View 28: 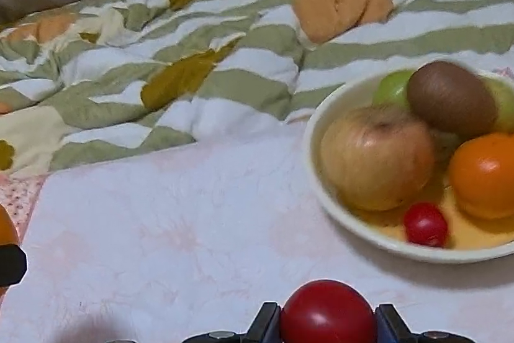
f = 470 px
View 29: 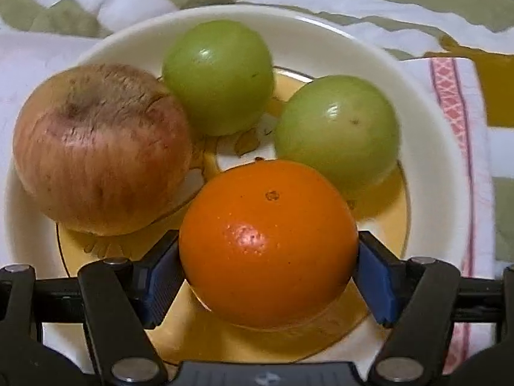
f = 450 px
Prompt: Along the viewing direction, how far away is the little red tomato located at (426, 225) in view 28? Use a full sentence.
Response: The little red tomato located at (426, 225) in view 28 lies at roughly 27.2 cm from the camera.

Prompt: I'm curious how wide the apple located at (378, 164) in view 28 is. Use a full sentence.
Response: The width across the apple located at (378, 164) in view 28 works out to 7.4 cm.

